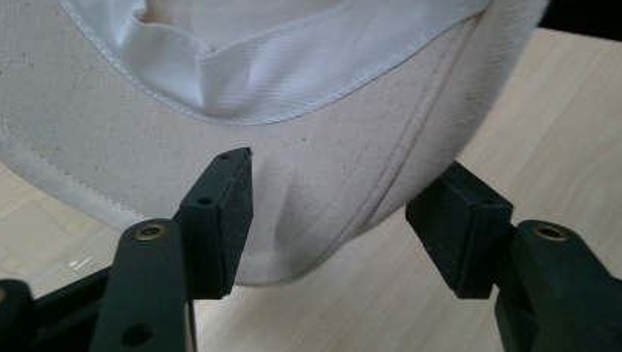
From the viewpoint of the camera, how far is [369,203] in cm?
9.7

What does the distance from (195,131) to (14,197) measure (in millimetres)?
281

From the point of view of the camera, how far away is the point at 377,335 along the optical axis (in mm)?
189

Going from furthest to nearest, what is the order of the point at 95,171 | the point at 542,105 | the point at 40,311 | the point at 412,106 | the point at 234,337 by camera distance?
the point at 542,105 > the point at 234,337 > the point at 95,171 > the point at 412,106 > the point at 40,311

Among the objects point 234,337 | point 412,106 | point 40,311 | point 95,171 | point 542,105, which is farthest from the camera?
point 542,105

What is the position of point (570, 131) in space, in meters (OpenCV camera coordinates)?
(0.208, -0.036, 0.265)

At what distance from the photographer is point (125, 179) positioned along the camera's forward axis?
0.528 feet

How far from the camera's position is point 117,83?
0.542ft

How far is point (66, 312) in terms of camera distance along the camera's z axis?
6.5 centimetres

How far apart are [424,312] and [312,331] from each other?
6.6 centimetres

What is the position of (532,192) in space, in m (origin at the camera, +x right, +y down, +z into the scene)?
(0.156, 0.012, 0.234)

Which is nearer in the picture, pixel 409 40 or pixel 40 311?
pixel 40 311

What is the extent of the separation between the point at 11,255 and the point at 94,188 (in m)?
0.107

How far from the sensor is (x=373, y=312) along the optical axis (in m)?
0.198

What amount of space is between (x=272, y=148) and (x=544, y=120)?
259 mm

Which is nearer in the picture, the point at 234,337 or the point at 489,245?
the point at 489,245

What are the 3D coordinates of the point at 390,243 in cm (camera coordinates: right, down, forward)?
(5.4, 4.6, 22.6)

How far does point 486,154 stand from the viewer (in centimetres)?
26.3

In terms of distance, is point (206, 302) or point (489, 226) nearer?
point (489, 226)

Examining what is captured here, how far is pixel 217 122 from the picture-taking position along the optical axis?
153mm

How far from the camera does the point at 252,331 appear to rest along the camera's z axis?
202mm

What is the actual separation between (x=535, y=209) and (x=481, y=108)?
0.619 ft

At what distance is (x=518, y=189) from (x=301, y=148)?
0.193 metres
